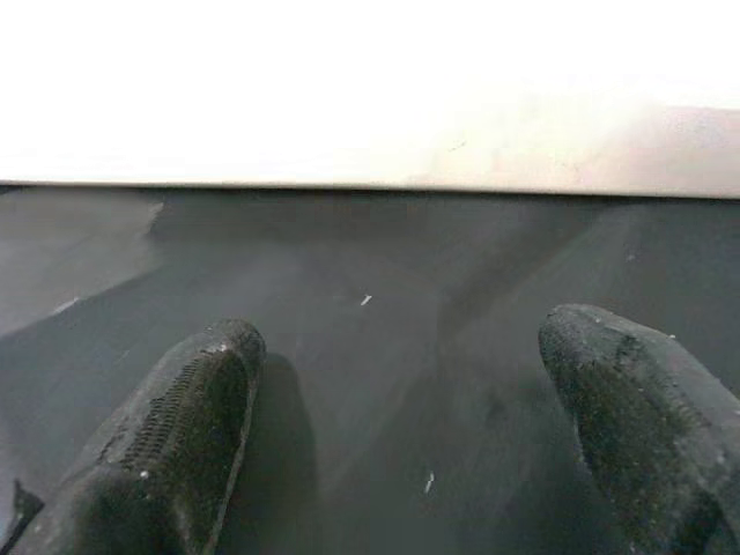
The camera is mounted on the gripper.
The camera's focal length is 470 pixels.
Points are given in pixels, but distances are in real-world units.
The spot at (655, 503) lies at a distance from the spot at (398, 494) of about 48 millimetres.
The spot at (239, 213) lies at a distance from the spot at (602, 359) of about 112 millimetres.
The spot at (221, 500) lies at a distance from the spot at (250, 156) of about 101 millimetres.
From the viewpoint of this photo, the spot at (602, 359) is 79 millimetres away.
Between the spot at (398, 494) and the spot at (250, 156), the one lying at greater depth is the spot at (250, 156).
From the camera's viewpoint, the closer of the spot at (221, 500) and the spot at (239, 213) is the spot at (221, 500).
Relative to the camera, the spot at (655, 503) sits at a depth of 64 millimetres.
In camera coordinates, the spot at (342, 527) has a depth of 92 millimetres.
